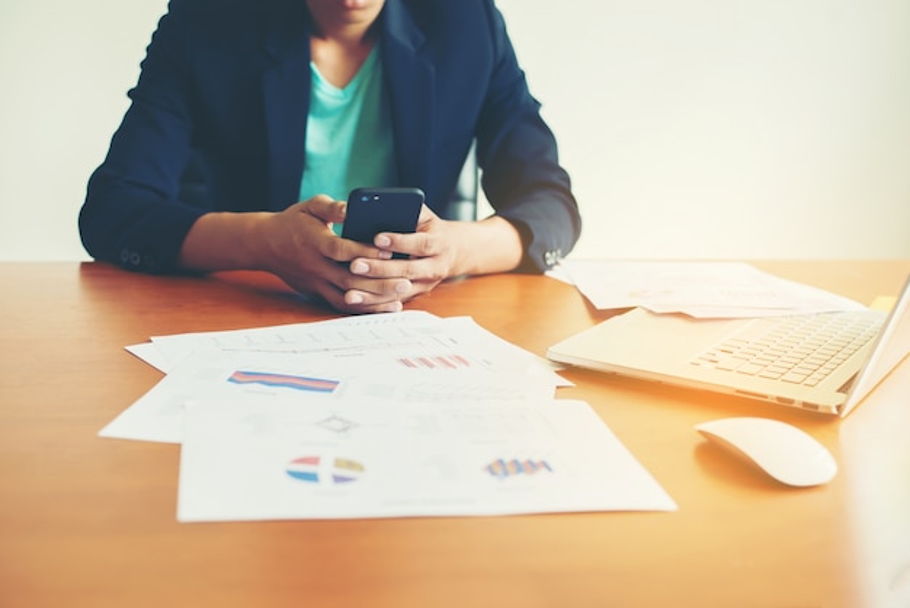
| the black smartphone depth value (cm) | 114.7 |
| 3D dist the black smartphone at x=381, y=213 to pixel x=329, y=265 (cm) | 7.0 |
| more remote of the white computer mouse and the laptop keyboard | laptop keyboard |
| lens-to-pixel x=340, y=51 distance (cm) | 157.7 |
